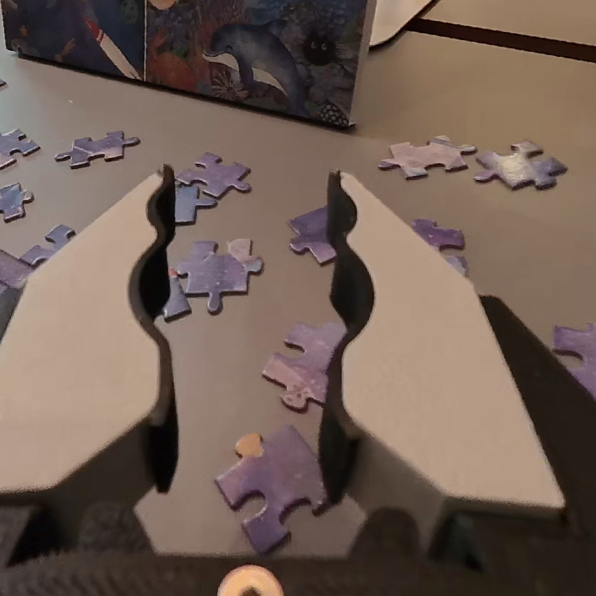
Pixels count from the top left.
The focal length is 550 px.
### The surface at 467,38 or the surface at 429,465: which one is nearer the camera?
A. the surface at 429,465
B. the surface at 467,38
A

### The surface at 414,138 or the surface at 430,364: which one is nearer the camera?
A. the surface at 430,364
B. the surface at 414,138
A

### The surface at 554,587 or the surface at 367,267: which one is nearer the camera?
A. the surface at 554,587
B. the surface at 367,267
A

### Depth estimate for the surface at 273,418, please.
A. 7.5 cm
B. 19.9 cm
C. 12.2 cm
B

